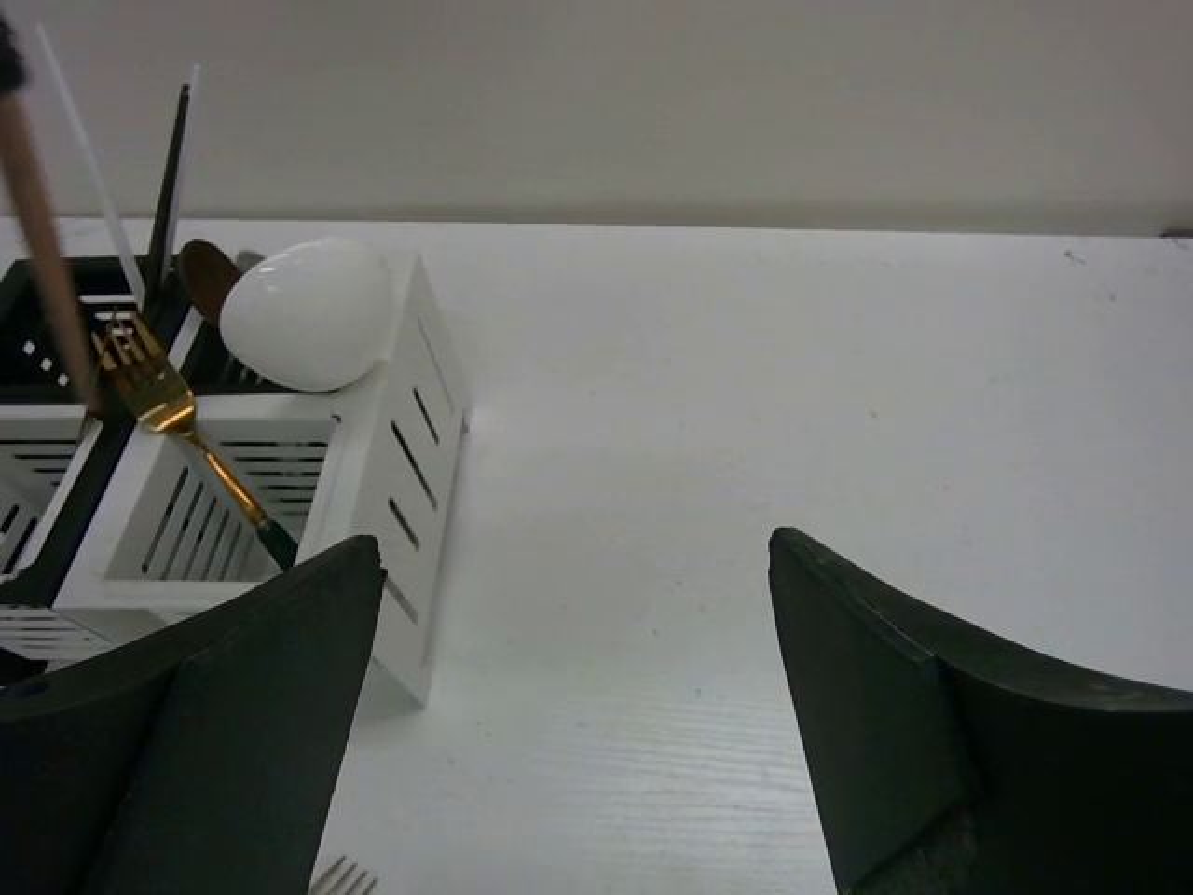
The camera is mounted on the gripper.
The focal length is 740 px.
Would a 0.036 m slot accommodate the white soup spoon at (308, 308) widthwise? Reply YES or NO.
NO
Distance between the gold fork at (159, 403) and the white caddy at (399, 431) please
approximately 0.098 m
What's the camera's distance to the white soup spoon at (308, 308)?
approximately 0.250 m
